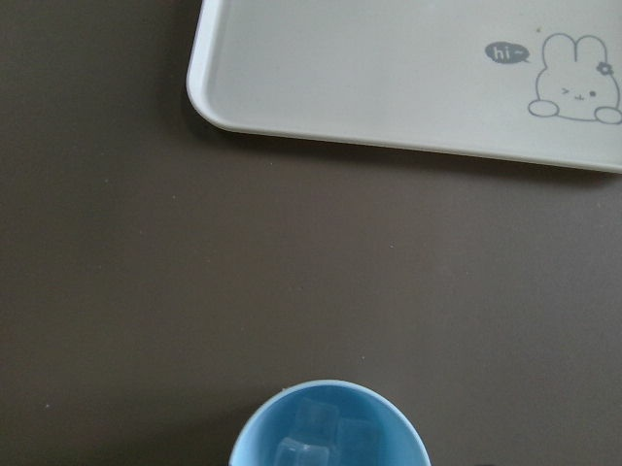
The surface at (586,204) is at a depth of 27.2 cm.
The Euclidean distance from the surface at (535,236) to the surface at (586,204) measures 3.8 cm.
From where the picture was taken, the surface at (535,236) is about 26.8 cm away.
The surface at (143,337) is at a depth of 26.0 cm.
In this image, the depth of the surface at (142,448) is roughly 24.7 cm.
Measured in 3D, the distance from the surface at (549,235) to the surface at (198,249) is 21.0 cm.
